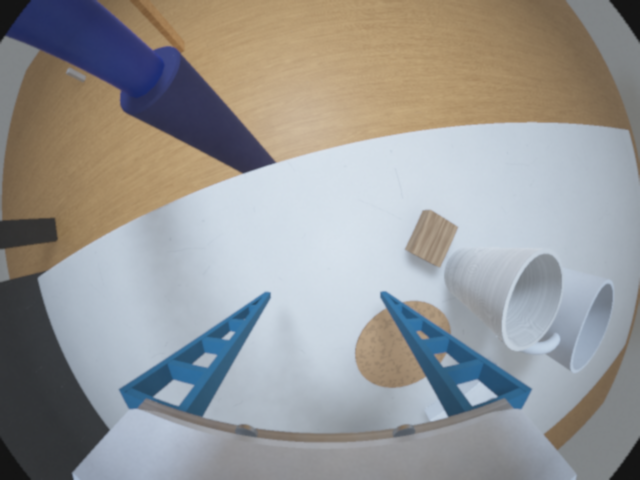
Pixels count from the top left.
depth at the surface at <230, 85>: 86.7cm
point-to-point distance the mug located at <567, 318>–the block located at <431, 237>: 13.6cm
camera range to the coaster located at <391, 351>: 19.4cm
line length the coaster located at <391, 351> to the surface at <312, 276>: 10.4cm
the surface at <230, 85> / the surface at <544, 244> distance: 120.6cm
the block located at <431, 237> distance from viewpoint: 17.2cm
